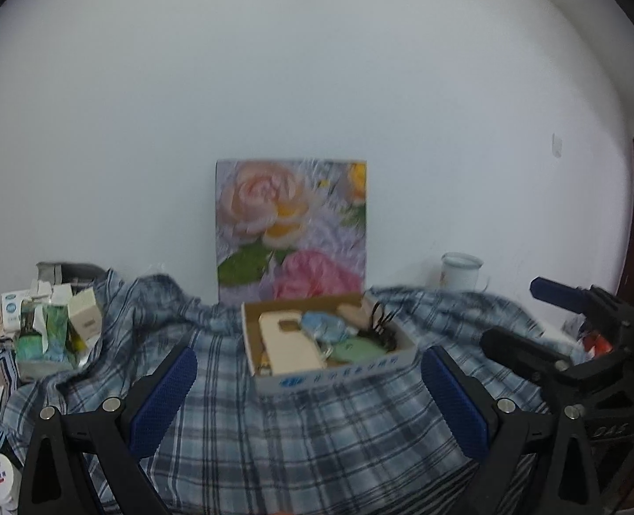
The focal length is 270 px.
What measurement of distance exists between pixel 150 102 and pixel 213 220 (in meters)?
0.298

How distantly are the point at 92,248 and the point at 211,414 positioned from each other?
0.465 m

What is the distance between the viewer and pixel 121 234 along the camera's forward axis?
0.461 meters

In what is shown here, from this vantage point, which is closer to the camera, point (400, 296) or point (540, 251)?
point (400, 296)

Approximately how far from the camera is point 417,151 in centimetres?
57.9

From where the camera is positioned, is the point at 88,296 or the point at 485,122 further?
the point at 485,122

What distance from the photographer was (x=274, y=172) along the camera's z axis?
494 mm

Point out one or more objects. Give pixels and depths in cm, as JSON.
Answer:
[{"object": "shallow cardboard box", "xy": [336, 379], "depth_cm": 32.5}, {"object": "flower painting", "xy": [292, 231], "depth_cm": 51.0}, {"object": "plaid cloth", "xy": [310, 447], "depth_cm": 23.2}, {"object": "beige phone case", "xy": [286, 339], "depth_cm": 38.5}, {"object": "blue tissue pack", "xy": [325, 326], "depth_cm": 38.7}, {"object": "white mug", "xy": [462, 271], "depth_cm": 54.9}]

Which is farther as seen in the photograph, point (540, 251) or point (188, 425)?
point (540, 251)

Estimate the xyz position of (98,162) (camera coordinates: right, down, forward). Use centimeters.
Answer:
(-45.9, -20.9, 40.7)

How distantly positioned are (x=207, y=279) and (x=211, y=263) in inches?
1.52

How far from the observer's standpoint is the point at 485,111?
595mm

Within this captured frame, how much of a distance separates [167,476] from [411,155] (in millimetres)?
714

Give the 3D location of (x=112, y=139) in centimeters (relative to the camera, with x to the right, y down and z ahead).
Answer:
(-42.3, -25.4, 40.4)

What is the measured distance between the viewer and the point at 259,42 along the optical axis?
428 mm

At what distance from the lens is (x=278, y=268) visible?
513 mm

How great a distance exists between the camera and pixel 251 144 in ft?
1.606

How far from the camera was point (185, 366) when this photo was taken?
0.302 ft
